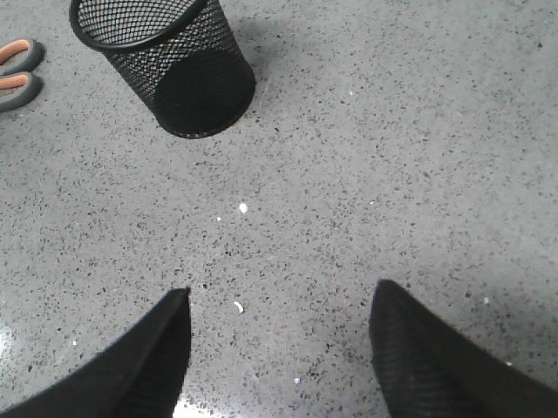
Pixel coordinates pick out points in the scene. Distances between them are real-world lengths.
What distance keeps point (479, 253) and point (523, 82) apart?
0.398 feet

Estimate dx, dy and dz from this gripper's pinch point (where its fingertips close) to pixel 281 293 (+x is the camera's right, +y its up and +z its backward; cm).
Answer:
(-0.1, -2.4, -13.7)

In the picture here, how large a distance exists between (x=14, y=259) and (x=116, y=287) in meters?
0.087

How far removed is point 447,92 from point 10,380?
33.5 centimetres

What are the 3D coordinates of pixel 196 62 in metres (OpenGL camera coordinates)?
(-0.052, 0.084, -0.260)

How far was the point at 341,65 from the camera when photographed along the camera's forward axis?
0.316 meters

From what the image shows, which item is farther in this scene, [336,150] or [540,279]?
[336,150]

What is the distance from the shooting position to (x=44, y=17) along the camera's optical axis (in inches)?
16.45

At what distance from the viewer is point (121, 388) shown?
6.9 cm

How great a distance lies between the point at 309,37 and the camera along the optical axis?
334 mm

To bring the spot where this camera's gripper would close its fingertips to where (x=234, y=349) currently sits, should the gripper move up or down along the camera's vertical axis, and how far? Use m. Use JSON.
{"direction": "down", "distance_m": 0.054}

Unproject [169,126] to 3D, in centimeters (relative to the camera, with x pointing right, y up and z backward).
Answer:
(-8.3, 5.4, -31.4)

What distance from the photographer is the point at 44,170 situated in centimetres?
33.5

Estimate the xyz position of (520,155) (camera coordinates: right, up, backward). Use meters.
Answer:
(0.143, 0.027, -0.258)

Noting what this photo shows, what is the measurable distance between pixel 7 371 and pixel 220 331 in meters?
0.141

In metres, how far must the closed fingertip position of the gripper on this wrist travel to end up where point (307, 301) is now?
0.135

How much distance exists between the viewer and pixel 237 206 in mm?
285

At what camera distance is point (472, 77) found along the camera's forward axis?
0.287 meters

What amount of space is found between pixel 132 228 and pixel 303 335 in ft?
0.459

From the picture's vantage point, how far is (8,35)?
41.8cm

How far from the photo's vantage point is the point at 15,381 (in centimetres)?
26.7

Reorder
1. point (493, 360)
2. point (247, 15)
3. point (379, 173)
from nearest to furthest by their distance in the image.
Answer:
point (493, 360) → point (379, 173) → point (247, 15)

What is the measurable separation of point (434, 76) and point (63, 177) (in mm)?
281

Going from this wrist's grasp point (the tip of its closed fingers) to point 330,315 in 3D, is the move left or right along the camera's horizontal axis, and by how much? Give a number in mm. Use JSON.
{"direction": "right", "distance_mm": 26}

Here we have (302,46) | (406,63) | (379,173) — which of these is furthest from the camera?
(302,46)

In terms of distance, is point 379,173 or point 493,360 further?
point 379,173

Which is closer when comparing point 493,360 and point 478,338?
point 493,360
